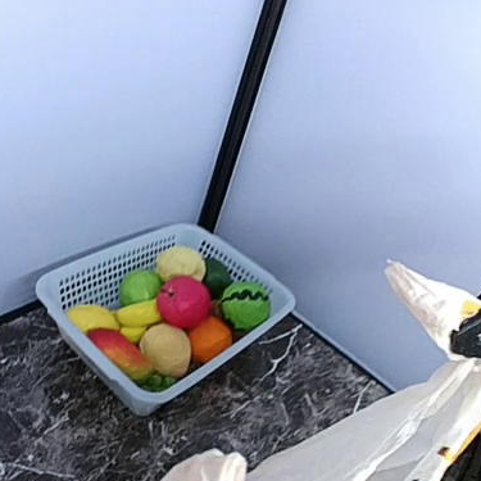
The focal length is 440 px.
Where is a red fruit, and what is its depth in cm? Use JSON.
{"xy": [184, 300], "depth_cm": 62.0}
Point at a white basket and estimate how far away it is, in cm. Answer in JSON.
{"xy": [90, 278], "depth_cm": 67.6}
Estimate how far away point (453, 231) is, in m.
0.64
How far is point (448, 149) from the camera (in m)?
0.60
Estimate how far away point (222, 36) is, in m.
0.68
